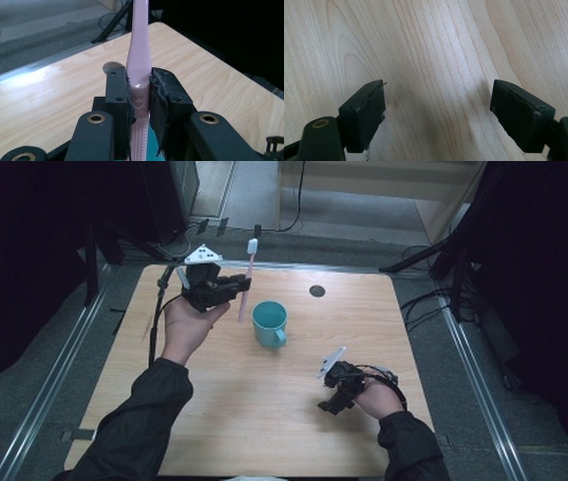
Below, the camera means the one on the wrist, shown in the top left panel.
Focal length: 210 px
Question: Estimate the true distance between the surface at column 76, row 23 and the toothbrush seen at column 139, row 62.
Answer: 179.2 centimetres

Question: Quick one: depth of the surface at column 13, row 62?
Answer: 128.5 centimetres

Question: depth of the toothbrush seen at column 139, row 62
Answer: 9.9 centimetres

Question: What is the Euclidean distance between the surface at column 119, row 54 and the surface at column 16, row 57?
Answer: 113.4 centimetres

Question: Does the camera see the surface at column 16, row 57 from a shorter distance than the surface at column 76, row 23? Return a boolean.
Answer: true

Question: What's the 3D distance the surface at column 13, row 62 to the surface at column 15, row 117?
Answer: 114.9 centimetres

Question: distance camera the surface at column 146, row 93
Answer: 9.8 centimetres

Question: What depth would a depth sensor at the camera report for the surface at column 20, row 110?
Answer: 34.2 centimetres

